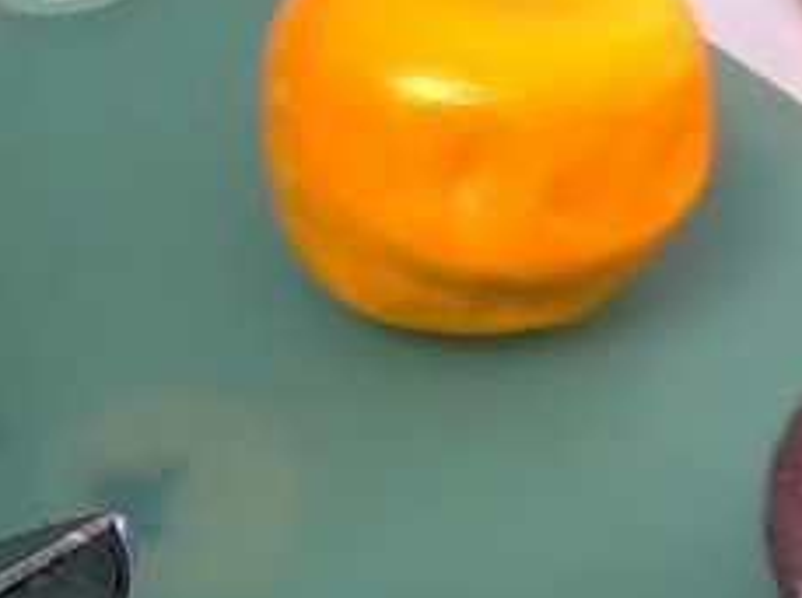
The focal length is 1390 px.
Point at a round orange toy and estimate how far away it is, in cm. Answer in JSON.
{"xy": [485, 68], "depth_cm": 19.7}
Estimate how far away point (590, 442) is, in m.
0.224
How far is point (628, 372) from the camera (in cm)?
23.5
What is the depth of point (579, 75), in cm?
19.8
